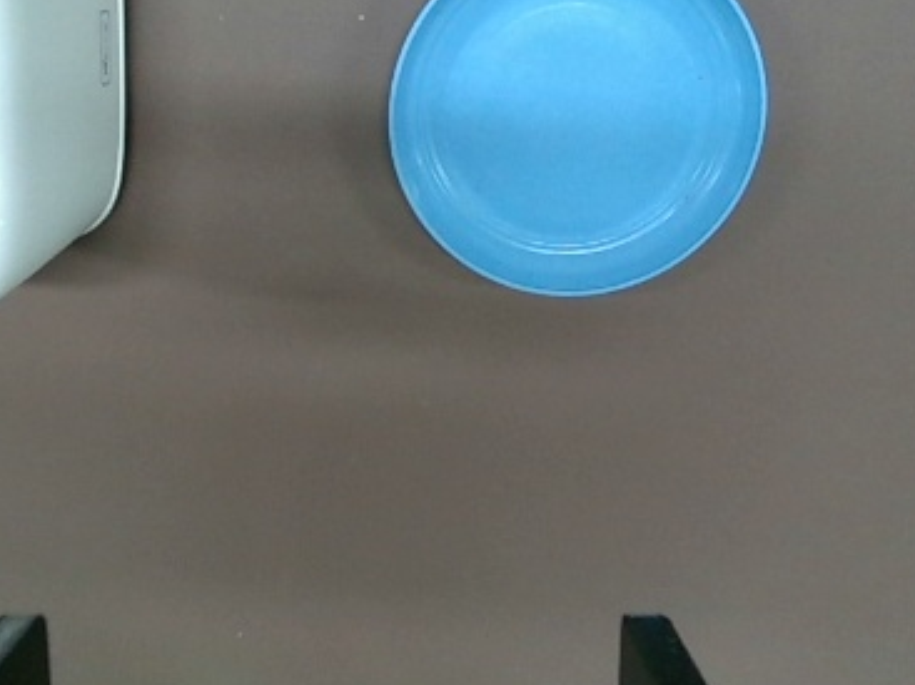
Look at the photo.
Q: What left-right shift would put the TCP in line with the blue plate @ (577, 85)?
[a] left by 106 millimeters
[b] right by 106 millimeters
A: b
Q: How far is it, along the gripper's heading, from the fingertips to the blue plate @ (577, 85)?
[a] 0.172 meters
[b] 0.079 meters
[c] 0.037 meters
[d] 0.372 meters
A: d
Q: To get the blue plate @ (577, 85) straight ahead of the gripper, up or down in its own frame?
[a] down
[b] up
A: b
